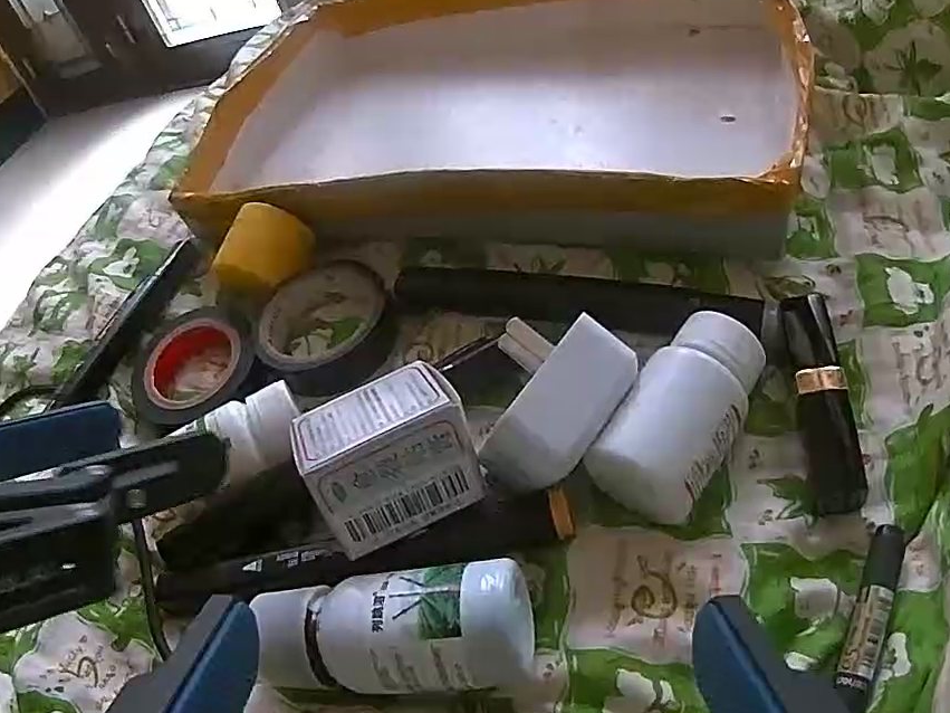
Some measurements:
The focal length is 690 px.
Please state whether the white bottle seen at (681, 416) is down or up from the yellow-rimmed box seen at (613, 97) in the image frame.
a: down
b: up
a
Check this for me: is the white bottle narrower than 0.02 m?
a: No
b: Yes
a
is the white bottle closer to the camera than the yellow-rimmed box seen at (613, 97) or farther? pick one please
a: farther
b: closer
b
